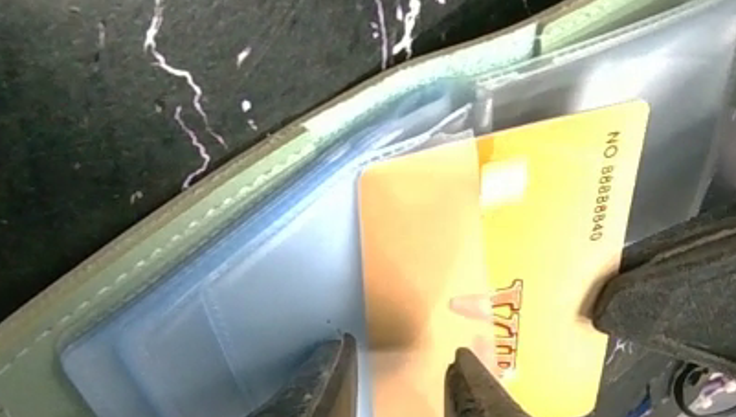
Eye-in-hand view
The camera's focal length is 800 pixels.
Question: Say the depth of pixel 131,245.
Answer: 0.107 meters.

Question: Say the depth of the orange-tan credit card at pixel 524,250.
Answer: 0.147 meters.

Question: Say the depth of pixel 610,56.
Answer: 0.136 meters.

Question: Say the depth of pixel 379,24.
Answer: 0.120 meters.

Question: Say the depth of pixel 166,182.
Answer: 0.109 meters.

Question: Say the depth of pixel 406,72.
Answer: 0.124 meters.

